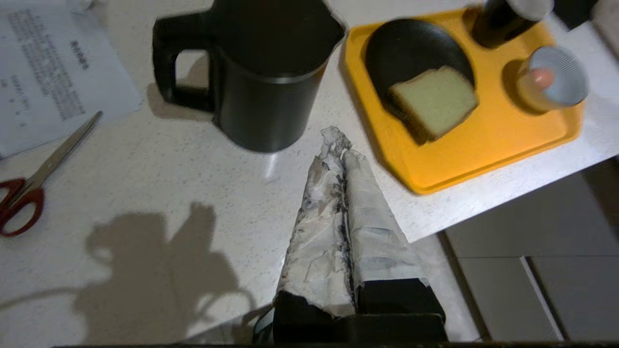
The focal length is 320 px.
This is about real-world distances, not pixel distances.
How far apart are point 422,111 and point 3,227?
576 millimetres

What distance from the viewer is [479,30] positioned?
0.58 metres

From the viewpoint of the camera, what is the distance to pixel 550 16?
2.119ft

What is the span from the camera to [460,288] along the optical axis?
1.38 metres

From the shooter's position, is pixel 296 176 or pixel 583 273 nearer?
pixel 296 176

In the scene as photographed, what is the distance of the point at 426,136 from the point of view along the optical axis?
487 mm

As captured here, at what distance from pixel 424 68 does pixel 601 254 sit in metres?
0.68

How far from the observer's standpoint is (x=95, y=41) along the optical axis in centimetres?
44.9

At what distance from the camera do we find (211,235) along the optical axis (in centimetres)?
41.4

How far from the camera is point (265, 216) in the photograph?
43.5cm

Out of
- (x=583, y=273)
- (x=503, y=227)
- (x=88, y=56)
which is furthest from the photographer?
(x=503, y=227)

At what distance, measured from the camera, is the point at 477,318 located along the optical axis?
4.388 feet

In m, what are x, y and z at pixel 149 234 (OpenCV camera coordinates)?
(-0.206, 0.070, 0.399)

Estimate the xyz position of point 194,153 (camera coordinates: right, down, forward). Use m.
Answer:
(-0.162, -0.037, 0.437)

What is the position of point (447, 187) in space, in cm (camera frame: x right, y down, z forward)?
(21.5, 1.1, 49.1)

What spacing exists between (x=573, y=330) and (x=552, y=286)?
0.422 feet

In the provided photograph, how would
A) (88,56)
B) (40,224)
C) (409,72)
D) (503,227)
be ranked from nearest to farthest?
(40,224)
(88,56)
(409,72)
(503,227)

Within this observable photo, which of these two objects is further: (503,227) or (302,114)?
(503,227)

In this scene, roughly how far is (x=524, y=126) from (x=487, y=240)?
0.70 meters

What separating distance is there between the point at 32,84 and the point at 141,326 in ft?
1.16

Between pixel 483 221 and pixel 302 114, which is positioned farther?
pixel 483 221

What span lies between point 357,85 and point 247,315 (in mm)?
369

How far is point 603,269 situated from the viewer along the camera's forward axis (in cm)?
76.5
